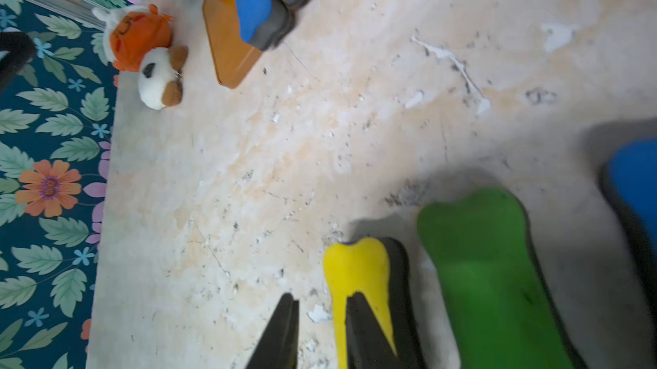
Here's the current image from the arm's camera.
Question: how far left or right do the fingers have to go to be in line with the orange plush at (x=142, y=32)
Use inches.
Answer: 9.1 inches to the left

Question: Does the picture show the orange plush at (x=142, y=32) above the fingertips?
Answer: yes

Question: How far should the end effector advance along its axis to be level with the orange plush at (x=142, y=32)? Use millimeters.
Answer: 324 millimeters

